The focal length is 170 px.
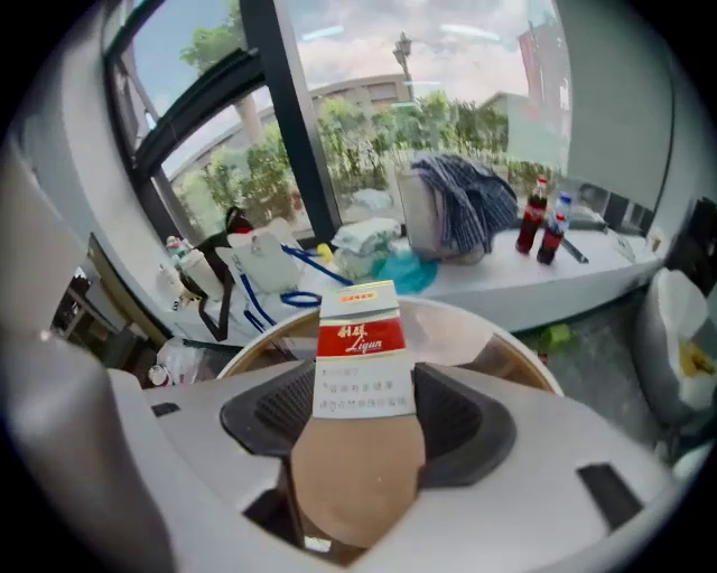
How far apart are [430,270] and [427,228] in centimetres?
11.3

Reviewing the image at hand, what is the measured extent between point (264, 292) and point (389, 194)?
537 millimetres

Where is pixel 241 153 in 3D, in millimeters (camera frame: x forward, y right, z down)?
(471, -472, -491)

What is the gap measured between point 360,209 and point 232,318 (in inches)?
23.92

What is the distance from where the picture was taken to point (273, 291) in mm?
455

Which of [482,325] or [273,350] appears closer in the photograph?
[482,325]

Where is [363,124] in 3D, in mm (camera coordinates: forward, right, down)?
(414, -2, -488)

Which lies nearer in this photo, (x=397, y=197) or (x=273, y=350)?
(x=273, y=350)

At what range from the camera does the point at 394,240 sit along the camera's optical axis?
531 mm

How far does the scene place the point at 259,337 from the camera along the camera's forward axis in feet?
0.981

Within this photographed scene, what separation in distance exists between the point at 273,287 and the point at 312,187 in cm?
31.8

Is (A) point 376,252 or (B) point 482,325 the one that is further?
(A) point 376,252

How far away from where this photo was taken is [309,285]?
480 millimetres

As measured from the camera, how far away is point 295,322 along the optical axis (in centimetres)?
32.3

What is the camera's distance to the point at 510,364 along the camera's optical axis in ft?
0.665

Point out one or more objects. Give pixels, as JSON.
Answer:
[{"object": "red-and-white cigarette pack", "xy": [362, 347]}, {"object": "white-lined trash bin", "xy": [687, 335]}]

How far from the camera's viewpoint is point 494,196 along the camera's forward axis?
0.318 metres

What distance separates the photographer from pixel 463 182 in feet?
1.107
